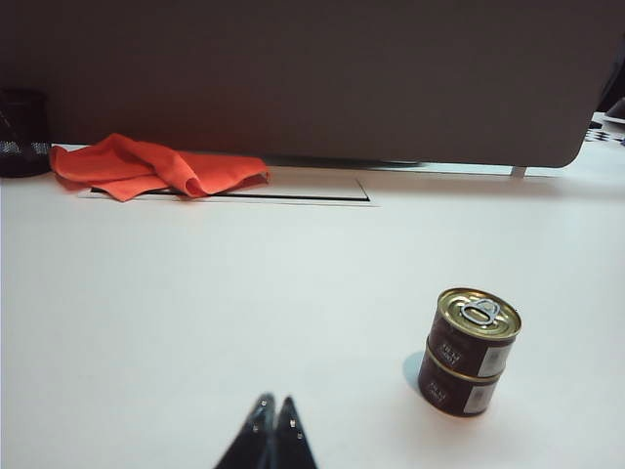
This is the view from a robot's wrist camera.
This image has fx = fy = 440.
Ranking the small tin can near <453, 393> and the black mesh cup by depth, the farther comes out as the black mesh cup.
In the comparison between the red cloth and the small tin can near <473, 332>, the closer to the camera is the small tin can.
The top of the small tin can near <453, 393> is 3.3cm above the work surface.
